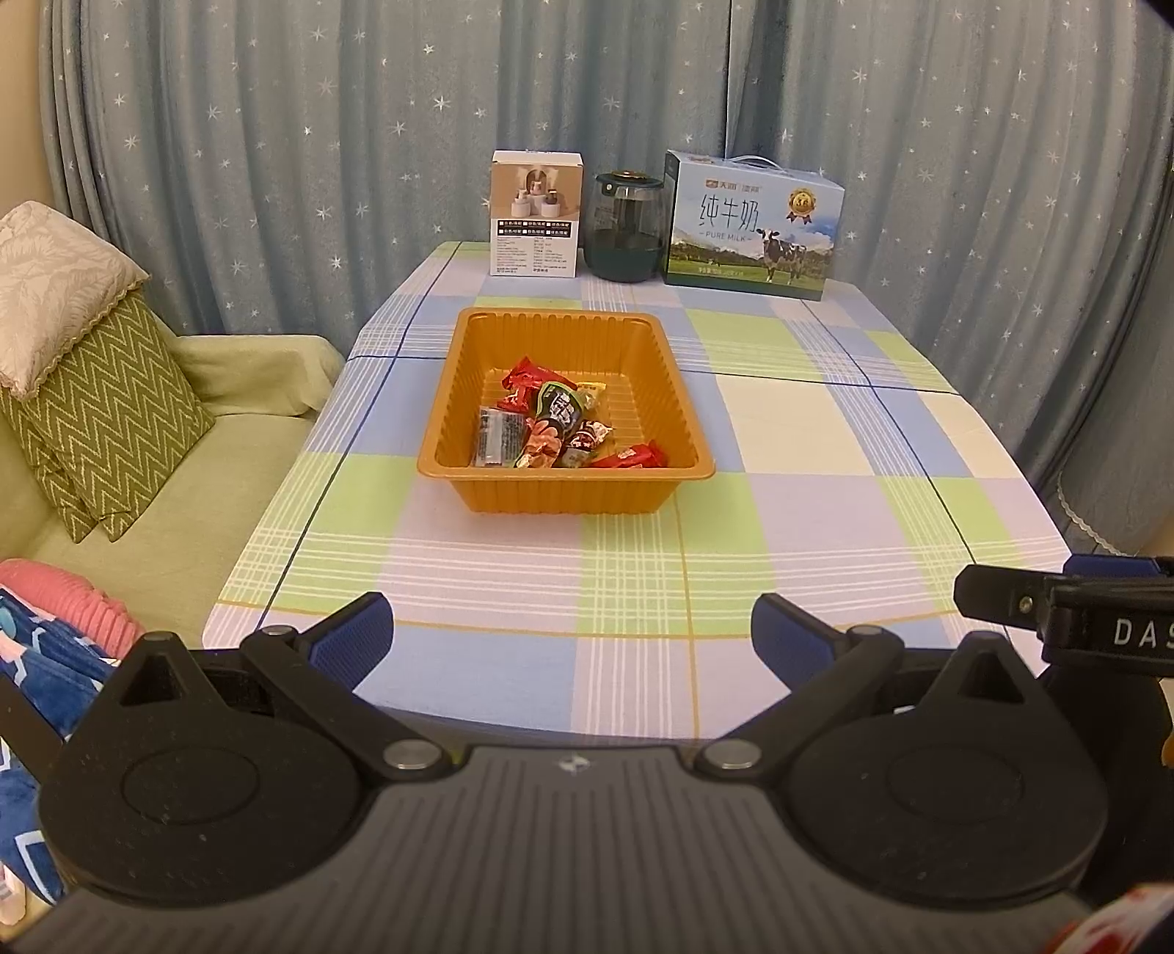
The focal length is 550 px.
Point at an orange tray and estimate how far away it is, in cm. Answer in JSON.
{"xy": [621, 349], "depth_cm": 59.9}
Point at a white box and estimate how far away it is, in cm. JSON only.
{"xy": [536, 190], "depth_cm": 73.8}
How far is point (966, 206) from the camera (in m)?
0.899
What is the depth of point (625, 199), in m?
0.751
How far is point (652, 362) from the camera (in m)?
0.547
